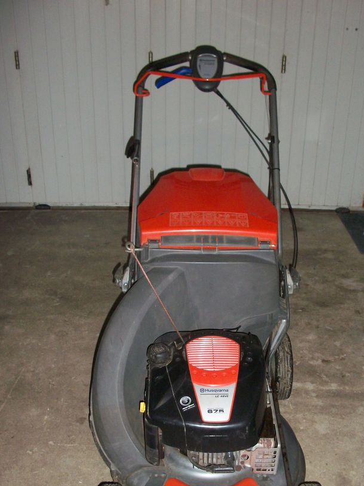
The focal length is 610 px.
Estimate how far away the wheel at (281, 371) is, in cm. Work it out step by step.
Edge pixels: (285, 335), (285, 400)
Physical span ≈ 21.6 cm
Span in the image = 400 − 335 = 65 px
Depth = focal length × physical span / span in the image = 610 × 21.6 / 65 = 202.7 cm
